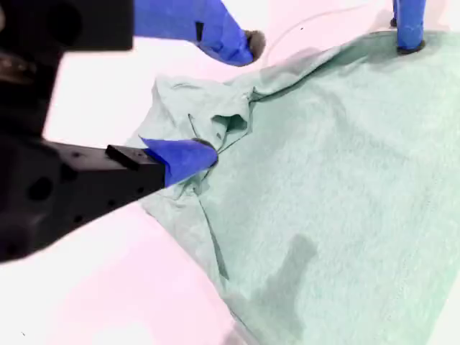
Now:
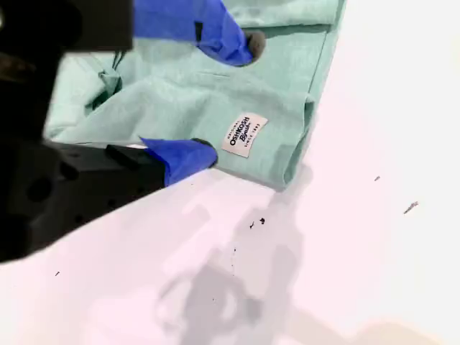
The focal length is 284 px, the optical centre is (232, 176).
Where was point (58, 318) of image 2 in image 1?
out of view
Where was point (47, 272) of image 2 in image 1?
[109, 305]
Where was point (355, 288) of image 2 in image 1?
out of view
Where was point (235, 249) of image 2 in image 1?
out of view
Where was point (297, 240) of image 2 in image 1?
out of view
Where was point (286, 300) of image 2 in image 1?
out of view
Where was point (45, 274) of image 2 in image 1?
[105, 307]
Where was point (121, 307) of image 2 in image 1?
out of view
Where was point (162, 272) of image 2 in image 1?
out of view
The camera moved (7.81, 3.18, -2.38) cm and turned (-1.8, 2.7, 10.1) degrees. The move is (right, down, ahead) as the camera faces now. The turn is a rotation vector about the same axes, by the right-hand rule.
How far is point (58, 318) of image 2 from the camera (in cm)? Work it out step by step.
Match in image 1: out of view, so can't triangulate
Depth ≈ 24.5 cm
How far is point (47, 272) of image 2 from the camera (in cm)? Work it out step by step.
Match in image 1: (109, 305)
Lens distortion: small
Without the rotation = (109, 305) rotated by (1.8, -2.7, -10.1) degrees = (119, 318)
Disparity in x = 119 - 47 = 72 px
Pixels from centre = 119 - 232 = -113 px
Depth = (focal length * move right - pixels from centre * move ahead) / disparity = (284 * 7.81 - (-113) * (-2.38)) / 72 = (2218.04 - 268.94) / 72 = 1949.1 / 72 = 27.1 cm
